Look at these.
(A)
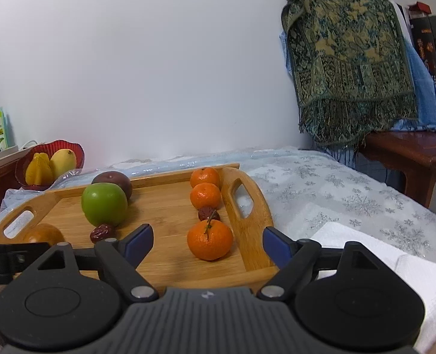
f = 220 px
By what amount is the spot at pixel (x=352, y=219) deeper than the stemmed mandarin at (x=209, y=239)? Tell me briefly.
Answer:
by 5.3 cm
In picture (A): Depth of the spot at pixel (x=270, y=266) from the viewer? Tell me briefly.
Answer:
Looks like 15.2 cm.
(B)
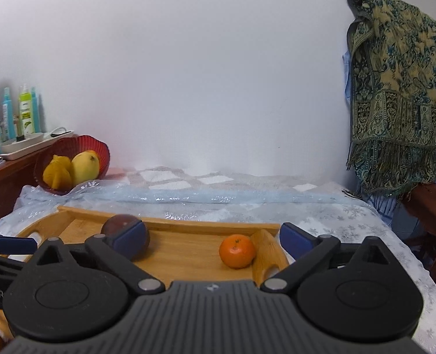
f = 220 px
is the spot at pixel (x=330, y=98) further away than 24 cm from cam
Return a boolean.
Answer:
True
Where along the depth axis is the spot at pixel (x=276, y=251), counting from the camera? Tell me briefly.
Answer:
Its depth is about 23.2 cm.
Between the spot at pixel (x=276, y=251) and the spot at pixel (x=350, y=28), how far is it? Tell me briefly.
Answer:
Looks like 66.2 cm.
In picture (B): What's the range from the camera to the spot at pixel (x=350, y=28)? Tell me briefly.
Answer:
It's about 44.4 cm away.
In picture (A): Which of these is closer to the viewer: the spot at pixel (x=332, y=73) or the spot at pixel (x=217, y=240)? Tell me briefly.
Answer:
The spot at pixel (x=217, y=240).
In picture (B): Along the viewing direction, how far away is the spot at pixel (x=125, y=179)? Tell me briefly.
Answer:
53.4 cm.
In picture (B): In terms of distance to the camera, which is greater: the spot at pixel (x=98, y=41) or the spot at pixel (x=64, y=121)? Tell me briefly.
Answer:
It's the spot at pixel (x=64, y=121).
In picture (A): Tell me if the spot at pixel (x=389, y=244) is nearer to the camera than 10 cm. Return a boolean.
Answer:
False
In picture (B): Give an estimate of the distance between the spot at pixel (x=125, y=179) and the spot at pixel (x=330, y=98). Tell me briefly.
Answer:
Estimated: 63.0 cm.
